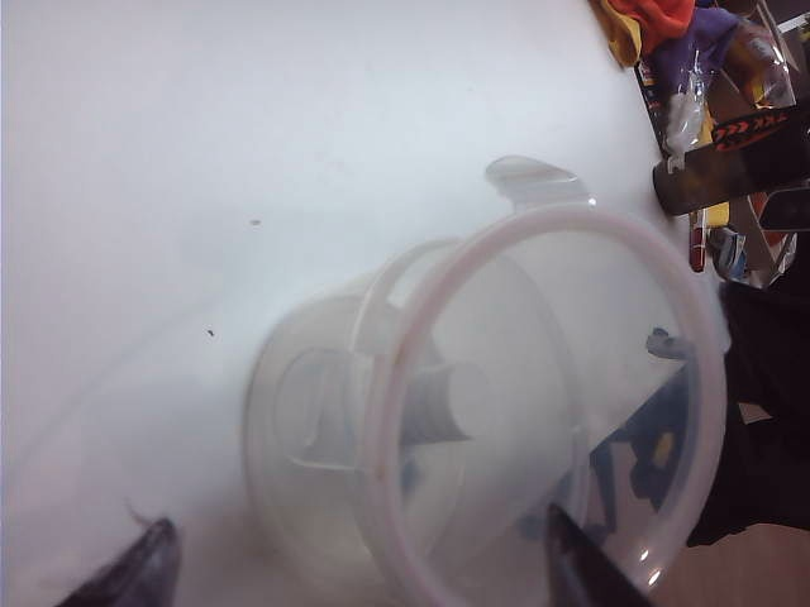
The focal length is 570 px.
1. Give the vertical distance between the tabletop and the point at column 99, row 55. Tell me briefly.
Its height is 0.0 cm.
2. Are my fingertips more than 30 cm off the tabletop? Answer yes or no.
no
